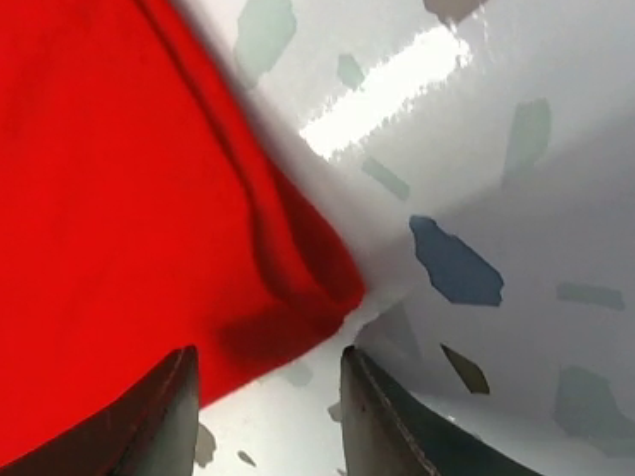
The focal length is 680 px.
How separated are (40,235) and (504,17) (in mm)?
147

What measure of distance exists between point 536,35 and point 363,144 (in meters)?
0.036

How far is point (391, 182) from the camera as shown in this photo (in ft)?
0.419

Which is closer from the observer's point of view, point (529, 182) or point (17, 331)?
point (529, 182)

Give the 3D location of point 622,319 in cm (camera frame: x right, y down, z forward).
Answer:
(5.1, 1.4, 11.4)

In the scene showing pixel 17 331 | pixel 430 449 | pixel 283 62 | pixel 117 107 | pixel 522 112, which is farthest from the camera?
pixel 17 331

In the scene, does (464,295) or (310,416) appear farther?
(310,416)

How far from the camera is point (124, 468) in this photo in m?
0.079

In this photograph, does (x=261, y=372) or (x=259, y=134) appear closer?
(x=259, y=134)

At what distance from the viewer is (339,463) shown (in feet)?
0.546

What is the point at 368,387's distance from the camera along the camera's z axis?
116 mm

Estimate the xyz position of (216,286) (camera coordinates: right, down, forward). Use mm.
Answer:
(-25, 12, 162)

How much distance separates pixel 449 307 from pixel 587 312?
2.5cm

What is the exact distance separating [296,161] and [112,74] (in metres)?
0.050

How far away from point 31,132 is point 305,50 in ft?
0.298

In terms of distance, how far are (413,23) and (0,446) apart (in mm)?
263

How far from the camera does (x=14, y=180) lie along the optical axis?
193 millimetres

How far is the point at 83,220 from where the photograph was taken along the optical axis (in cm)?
18.2

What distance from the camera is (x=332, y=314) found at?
14.2 centimetres

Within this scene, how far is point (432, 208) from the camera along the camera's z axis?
12.5 centimetres

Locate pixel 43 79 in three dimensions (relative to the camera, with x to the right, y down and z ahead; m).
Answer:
(-0.069, -0.040, 0.167)

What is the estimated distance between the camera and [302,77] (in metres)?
0.129

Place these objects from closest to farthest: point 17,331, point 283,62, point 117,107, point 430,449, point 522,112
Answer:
1. point 430,449
2. point 522,112
3. point 283,62
4. point 117,107
5. point 17,331
